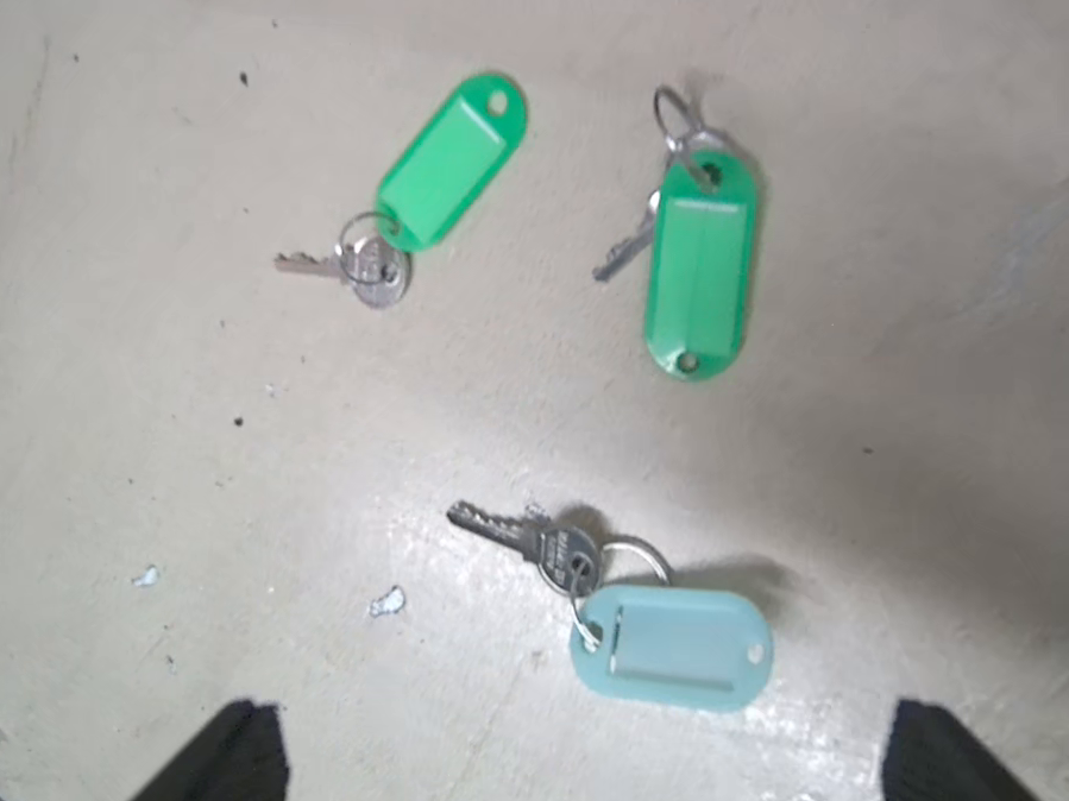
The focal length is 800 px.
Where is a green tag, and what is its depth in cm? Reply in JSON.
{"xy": [471, 138], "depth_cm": 20.3}
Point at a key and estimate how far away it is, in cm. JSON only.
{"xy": [559, 549], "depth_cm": 19.2}
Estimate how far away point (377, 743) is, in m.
0.208
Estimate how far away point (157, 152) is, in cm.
23.9
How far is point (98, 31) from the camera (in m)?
0.249
